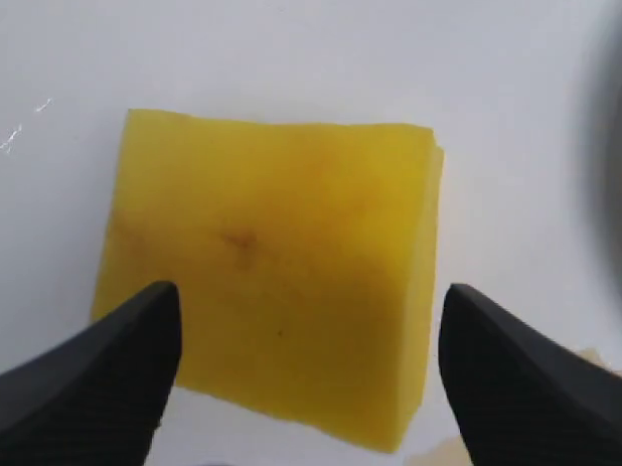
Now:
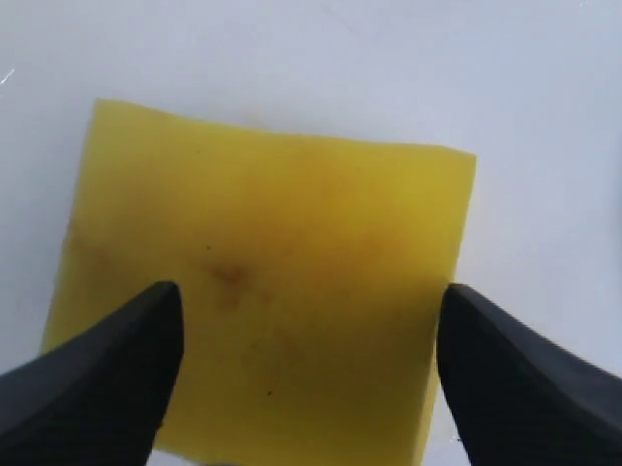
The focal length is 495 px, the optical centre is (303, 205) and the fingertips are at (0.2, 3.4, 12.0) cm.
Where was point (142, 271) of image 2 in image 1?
[171, 246]
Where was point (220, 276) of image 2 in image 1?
[235, 243]
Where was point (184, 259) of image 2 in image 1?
[205, 232]
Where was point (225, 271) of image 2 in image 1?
[239, 238]
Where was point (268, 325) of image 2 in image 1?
[274, 280]
